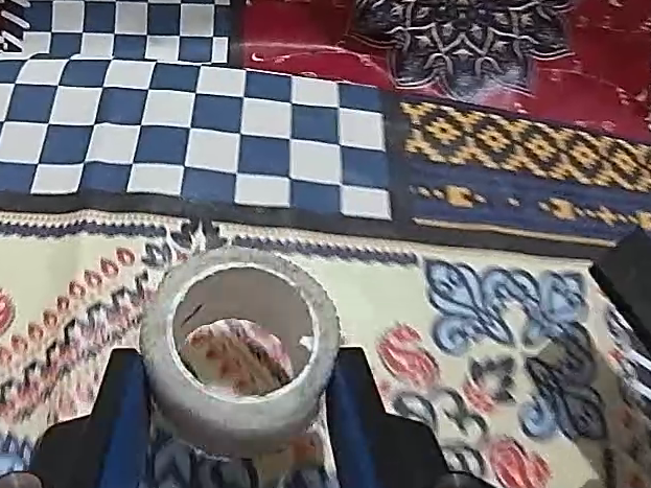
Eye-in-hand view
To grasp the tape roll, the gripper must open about 3.5 centimeters.
